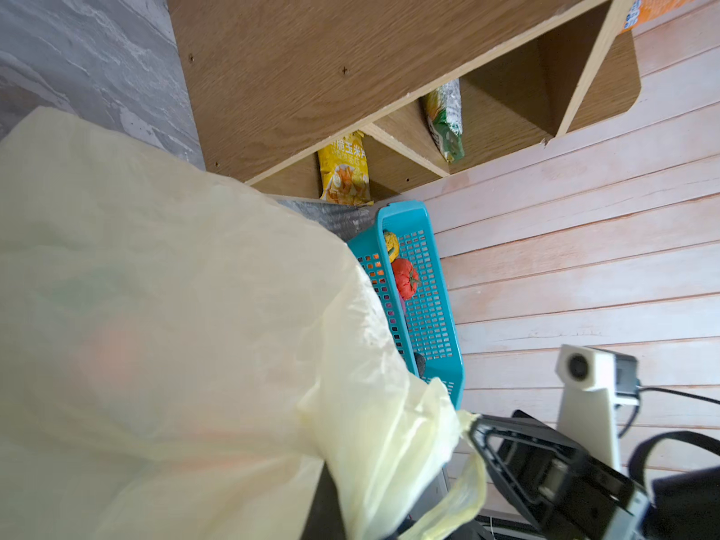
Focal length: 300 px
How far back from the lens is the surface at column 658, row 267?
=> 517mm
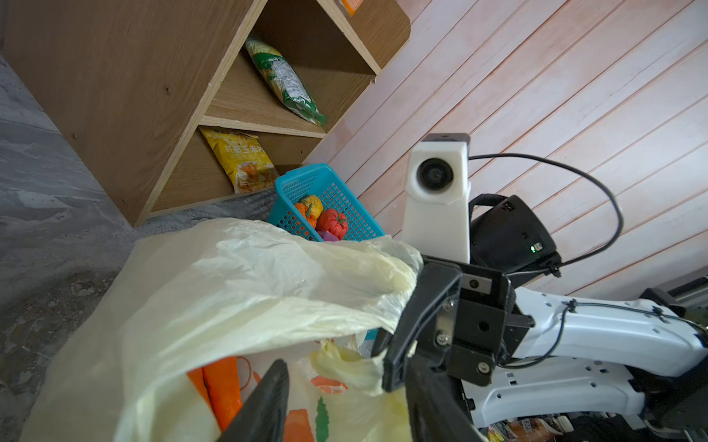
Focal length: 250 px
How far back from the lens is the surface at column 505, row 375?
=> 349mm
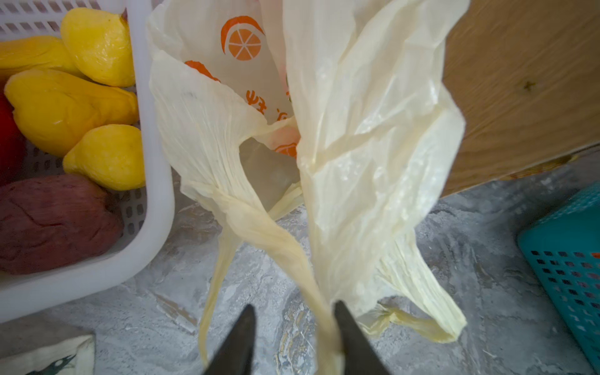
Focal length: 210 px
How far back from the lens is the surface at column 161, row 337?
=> 188mm
